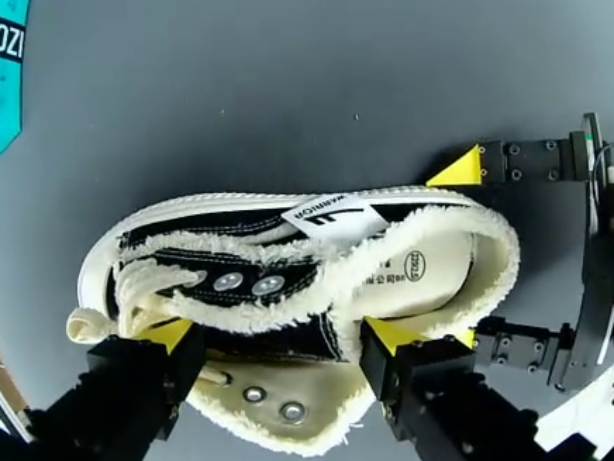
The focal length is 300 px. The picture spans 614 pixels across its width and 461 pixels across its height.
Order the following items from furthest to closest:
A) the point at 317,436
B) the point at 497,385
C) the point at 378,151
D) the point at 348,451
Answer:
the point at 348,451
the point at 497,385
the point at 378,151
the point at 317,436

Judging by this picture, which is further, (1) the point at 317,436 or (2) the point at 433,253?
(2) the point at 433,253

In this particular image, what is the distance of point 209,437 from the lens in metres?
0.223

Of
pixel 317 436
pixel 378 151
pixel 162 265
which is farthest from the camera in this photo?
pixel 378 151

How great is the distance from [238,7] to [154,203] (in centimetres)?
14.7

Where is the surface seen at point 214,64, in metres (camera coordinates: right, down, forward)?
(-0.058, -0.107, 0.163)

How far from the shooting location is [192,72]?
16.5 cm

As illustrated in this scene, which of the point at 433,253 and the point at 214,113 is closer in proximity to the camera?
the point at 433,253

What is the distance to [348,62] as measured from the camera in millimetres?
157

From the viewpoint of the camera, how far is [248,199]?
0.500ft

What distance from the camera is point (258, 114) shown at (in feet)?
0.549

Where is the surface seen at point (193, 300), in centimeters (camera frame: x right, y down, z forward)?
(-4.1, 2.6, 10.1)

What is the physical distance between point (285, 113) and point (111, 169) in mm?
135

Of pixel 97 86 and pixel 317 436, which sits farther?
pixel 97 86

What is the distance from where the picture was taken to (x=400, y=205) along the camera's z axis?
0.129m

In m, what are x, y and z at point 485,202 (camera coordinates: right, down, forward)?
(0.112, -0.016, 0.163)

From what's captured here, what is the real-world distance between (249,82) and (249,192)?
6.9 cm

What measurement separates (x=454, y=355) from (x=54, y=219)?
0.981 ft

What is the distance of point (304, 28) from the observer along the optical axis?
0.507 feet

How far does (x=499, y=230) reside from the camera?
11.9cm

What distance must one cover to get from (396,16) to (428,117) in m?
0.071

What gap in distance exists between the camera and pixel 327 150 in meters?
0.168

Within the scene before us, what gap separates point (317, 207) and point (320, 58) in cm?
9.9
